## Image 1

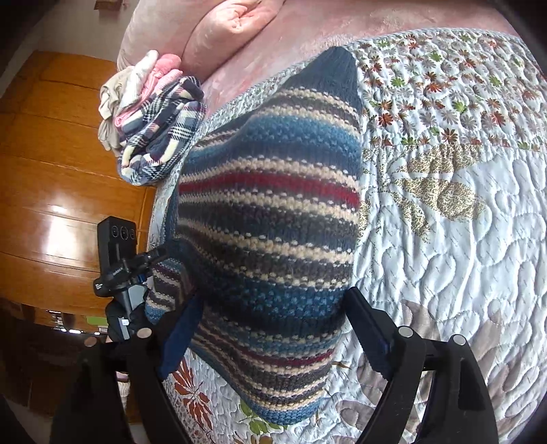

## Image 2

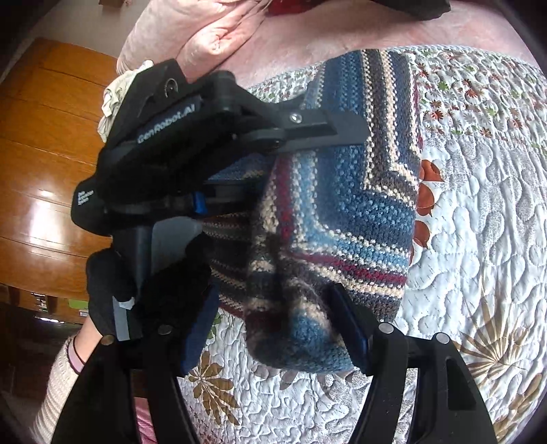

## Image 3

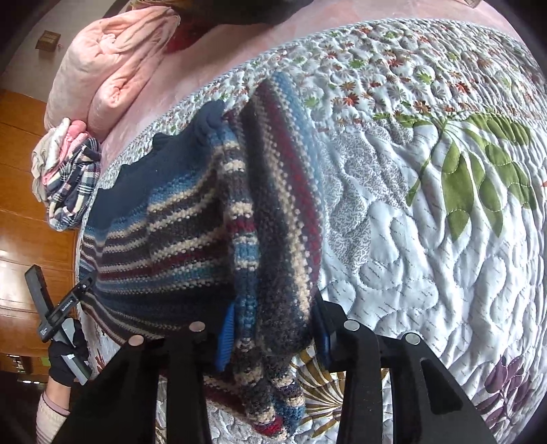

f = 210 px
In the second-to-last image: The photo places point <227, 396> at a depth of 235 mm.
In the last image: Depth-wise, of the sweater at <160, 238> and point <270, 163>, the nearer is point <270, 163>.
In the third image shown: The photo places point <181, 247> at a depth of 144 mm.
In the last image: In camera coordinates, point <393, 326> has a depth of 93 mm.
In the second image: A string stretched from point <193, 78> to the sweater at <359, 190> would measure 757 mm.
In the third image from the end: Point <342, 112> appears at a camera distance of 103 mm.
